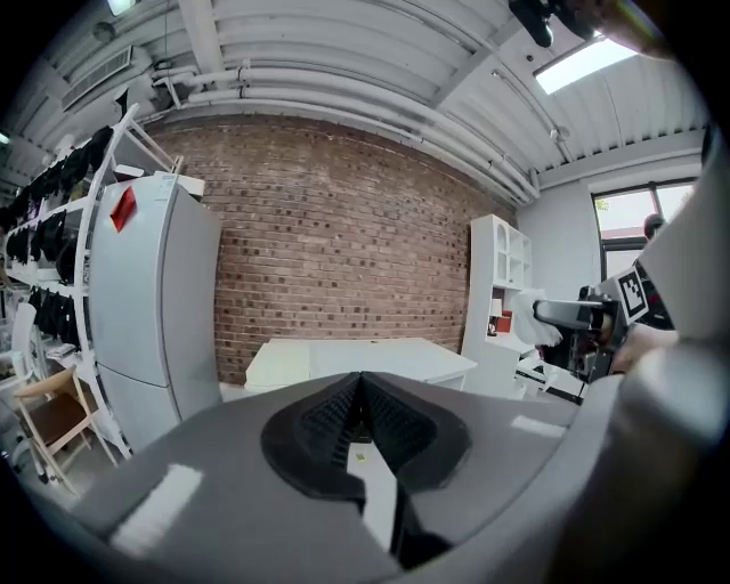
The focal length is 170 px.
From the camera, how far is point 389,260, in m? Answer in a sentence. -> I'd say 1.36 meters.
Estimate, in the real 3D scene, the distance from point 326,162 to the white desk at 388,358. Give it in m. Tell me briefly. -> Somewhere around 1.49 meters.
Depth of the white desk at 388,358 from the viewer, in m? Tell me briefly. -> Roughly 0.98 meters.
